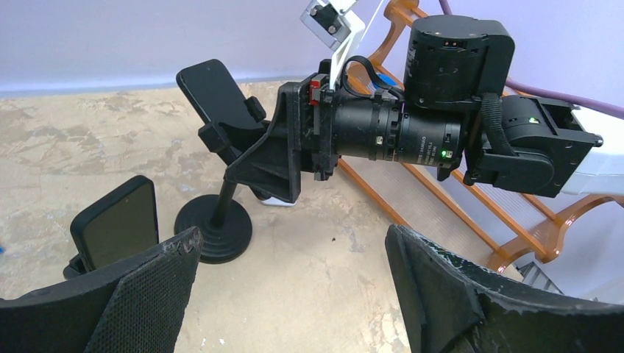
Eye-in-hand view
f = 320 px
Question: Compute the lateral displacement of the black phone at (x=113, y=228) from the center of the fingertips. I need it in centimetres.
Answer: left by 16.9 cm

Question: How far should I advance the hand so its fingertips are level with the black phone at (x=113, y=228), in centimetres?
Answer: approximately 7.1 cm

